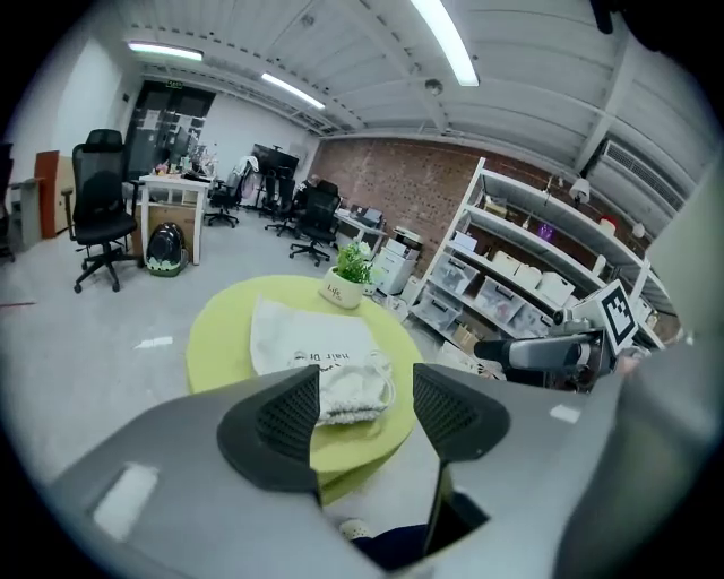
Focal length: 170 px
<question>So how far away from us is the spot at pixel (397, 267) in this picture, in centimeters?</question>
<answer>219.2</answer>
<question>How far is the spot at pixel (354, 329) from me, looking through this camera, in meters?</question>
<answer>0.388</answer>
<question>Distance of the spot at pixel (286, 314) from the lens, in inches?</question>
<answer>13.3</answer>
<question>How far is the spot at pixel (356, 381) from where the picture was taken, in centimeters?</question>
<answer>25.7</answer>
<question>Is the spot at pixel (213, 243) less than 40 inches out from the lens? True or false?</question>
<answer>false</answer>
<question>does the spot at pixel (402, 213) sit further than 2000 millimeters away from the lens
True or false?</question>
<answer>true</answer>
